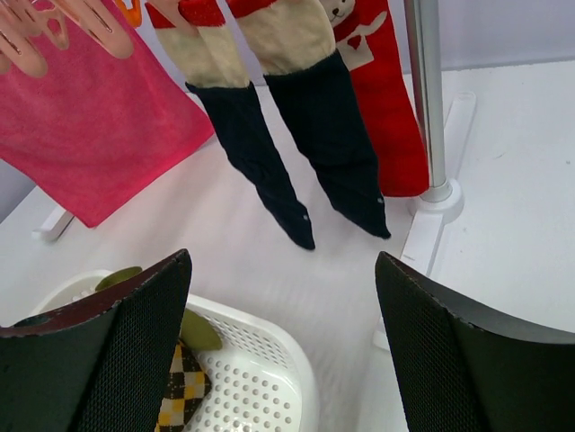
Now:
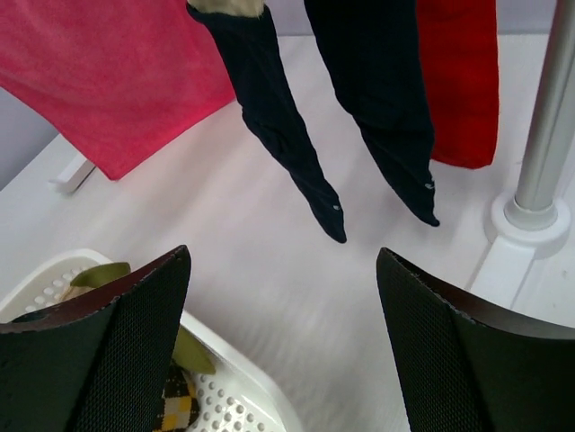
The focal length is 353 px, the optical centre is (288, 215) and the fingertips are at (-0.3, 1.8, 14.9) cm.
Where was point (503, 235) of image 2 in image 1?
[420, 209]
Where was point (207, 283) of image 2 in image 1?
[202, 286]
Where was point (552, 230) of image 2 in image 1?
[450, 200]
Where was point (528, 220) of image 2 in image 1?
[434, 195]
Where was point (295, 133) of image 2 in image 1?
[273, 163]
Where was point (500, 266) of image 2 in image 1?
[421, 231]
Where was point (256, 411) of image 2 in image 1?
[259, 373]
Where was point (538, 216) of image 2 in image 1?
[439, 190]
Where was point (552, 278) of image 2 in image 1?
[457, 234]
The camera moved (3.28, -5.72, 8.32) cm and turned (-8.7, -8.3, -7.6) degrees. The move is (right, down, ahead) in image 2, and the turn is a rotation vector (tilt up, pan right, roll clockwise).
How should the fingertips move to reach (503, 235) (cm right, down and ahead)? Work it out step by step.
In image 1: (420, 209)
Lens distortion: small
Corrected for the turn = (420, 209) rotated by (8.7, 8.3, 7.6) degrees = (487, 175)
Shift in y = 175 - 235 = -60 px
Pixels from centre = 175 - 215 = -40 px
Depth = (focal length × move down - pixels from centre × move ahead) / shift = (353 × (-5.72) - (-40) × 8.32) / (-60) = (-2019.16 - (-332.8)) / (-60) = -1686.36 / (-60) = 28.1 cm
Right of the camera = (x - centre x) × depth / focal length = (503 - 288) × 28.1 / 353 = 17.1 cm
Down from the camera = (y - centre y) × depth / focal length = (235 - 215) × 28.1 / 353 = 1.6 cm
From the fingertips = (right, down, depth) - fingertips = (17.1, 1.6, 28.1) - (-0.3, 1.8, 14.9) = (17.4, -0.2, 13.2) cm
Between the fingers? no
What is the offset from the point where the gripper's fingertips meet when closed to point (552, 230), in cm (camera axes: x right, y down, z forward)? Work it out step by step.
In image 1: (450, 200)
Lens distortion: small
Corrected for the turn = (450, 200) rotated by (8.7, 8.3, 7.6) degrees = (524, 170)
Shift in y = 170 - 230 = -60 px
Pixels from centre = 170 - 215 = -45 px
Depth = (focal length × move down - pixels from centre × move ahead) / shift = (353 × (-5.72) - (-45) × 8.32) / (-60) = (-2019.16 - (-374.4)) / (-60) = -1644.76 / (-60) = 27.4 cm
Right of the camera ≈ 20.7 cm
Down from the camera ≈ 1.2 cm
From the fingertips = (right, down, depth) - fingertips = (20.7, 1.2, 27.4) - (-0.3, 1.8, 14.9) = (21.0, -0.6, 12.5) cm
Between the fingers? no
